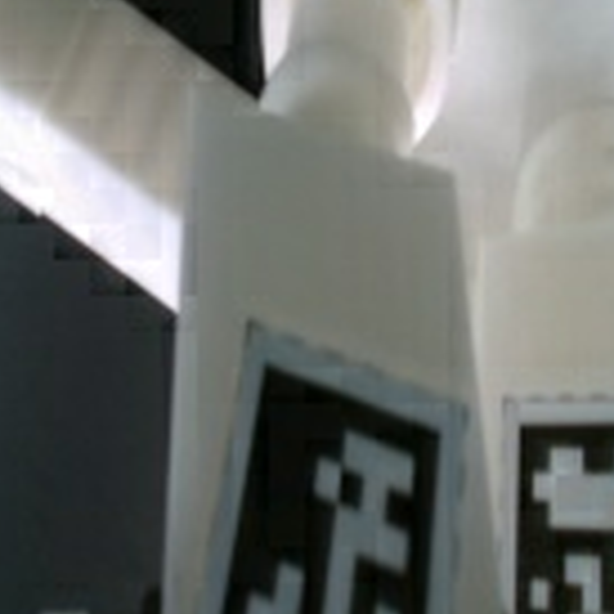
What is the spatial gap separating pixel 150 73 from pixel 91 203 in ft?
0.076

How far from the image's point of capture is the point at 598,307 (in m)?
0.124

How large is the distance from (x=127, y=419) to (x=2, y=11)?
0.121 meters

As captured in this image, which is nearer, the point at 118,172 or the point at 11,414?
the point at 118,172

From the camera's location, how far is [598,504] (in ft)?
0.378

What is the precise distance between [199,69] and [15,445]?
0.577 feet

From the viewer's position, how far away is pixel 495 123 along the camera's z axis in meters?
0.152

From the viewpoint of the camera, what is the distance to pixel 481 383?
12.9 centimetres

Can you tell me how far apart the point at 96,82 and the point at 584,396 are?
113 millimetres

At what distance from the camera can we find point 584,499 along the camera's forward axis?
0.381 feet

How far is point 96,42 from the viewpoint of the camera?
170mm

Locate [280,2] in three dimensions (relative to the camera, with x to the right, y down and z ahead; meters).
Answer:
(-0.005, -0.031, 0.126)

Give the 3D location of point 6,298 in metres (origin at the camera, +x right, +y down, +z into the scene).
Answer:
(-0.111, -0.002, 0.257)

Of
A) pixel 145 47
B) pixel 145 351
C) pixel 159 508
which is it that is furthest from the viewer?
pixel 159 508

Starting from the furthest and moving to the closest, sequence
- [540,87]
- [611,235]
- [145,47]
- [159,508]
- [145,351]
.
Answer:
1. [159,508]
2. [145,351]
3. [145,47]
4. [540,87]
5. [611,235]

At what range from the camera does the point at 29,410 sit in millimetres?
288

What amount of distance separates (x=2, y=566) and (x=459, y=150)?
0.303 metres

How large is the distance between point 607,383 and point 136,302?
15.7 centimetres

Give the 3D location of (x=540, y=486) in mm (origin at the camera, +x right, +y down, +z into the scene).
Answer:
(39, 17, 120)

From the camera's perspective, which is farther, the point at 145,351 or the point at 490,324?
the point at 145,351

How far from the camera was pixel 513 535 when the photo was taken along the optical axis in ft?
0.393

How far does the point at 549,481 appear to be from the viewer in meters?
0.119

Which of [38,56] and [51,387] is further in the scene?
[51,387]
